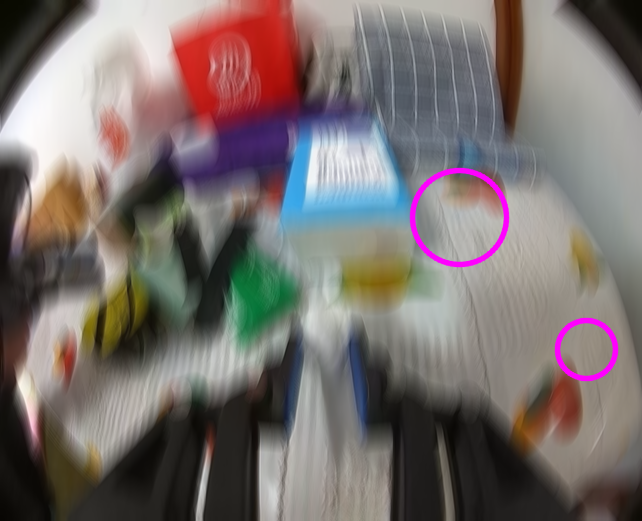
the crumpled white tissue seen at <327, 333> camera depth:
0.113 m
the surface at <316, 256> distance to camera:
0.178 m
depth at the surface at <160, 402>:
0.137 m
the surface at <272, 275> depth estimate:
0.183 m
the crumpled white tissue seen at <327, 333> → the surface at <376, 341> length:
0.054 m
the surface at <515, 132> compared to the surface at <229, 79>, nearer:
The surface at <229, 79>
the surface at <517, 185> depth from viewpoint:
0.244 m
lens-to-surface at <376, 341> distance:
0.154 m
